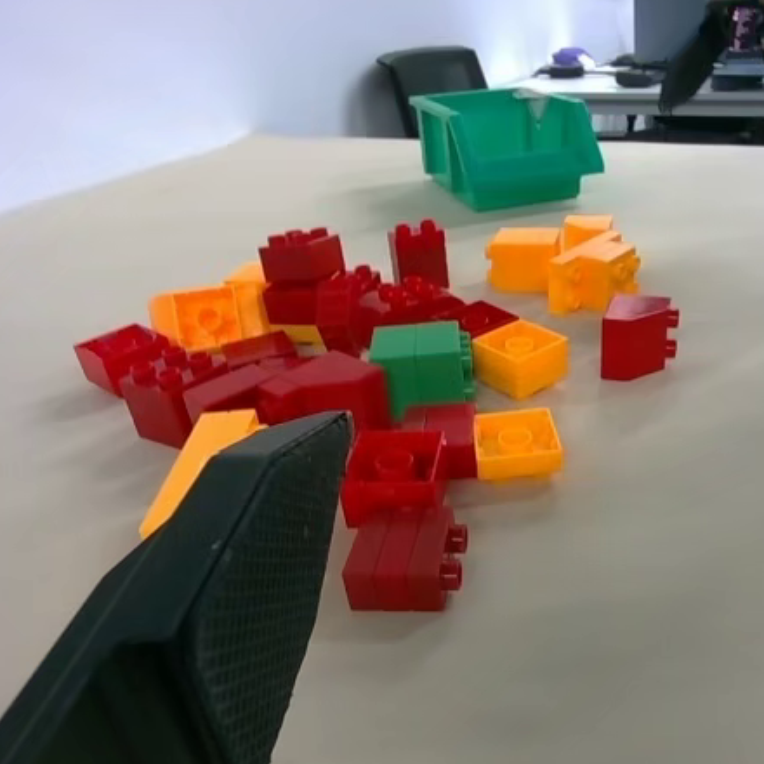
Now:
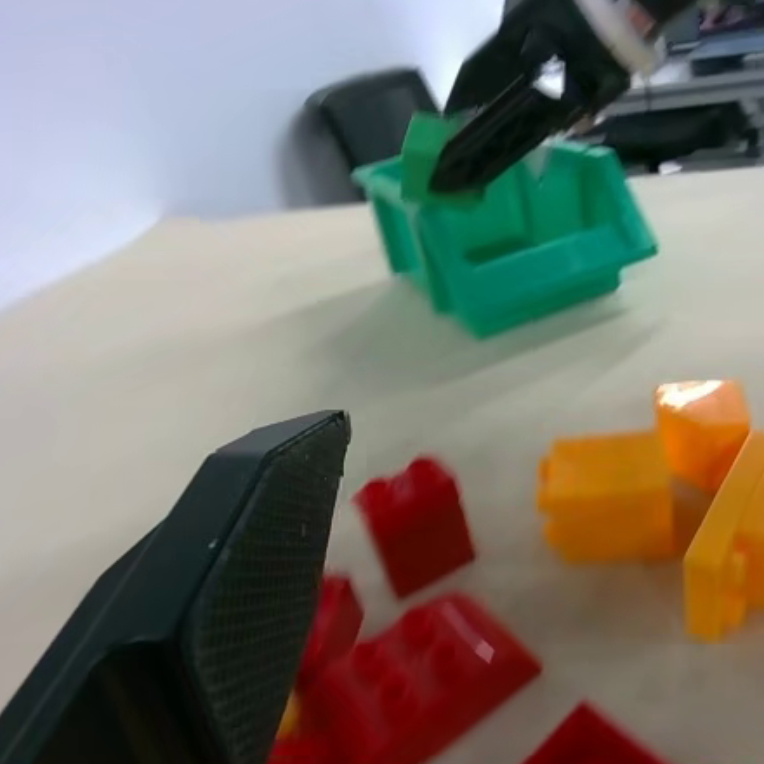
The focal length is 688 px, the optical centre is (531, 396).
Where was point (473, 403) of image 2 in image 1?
[464, 238]
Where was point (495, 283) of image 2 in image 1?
[493, 172]
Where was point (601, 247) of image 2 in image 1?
[568, 161]
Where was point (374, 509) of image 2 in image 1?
[397, 231]
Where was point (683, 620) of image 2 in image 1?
[551, 309]
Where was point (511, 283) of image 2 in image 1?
[503, 174]
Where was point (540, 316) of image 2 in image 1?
[522, 205]
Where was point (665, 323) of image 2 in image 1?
[603, 215]
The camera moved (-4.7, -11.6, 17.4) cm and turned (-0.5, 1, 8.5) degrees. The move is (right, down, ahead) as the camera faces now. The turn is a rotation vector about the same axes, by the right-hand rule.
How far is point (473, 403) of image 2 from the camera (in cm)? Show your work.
Match in image 1: (464, 238)
Lens distortion: small
Corrected for the turn = (464, 238) rotated by (0.5, -1, -8.5) degrees = (429, 244)
Disparity in y = 244 − 403 = -159 px
Pixels from centre = 244 − 396 = -152 px
Depth = (focal length × move down − pixels from centre × move ahead) ÷ disparity = (688 × (-11.6) − (-152) × 17.4) ÷ (-159) = (-7980.8 − (-2644.8)) ÷ (-159) = -5336 ÷ (-159) = 33.6 cm
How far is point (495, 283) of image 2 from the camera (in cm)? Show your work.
Match in image 1: (493, 172)
Lens distortion: small
Corrected for the turn = (493, 172) rotated by (0.5, -1, -8.5) degrees = (448, 174)
Disparity in y = 174 − 283 = -109 px
Pixels from centre = 174 − 396 = -222 px
Depth = (focal length × move down − pixels from centre × move ahead) ÷ disparity = (688 × (-11.6) − (-222) × 17.4) ÷ (-109) = (-7980.8 − (-3862.8)) ÷ (-109) = -4118 ÷ (-109) = 37.8 cm
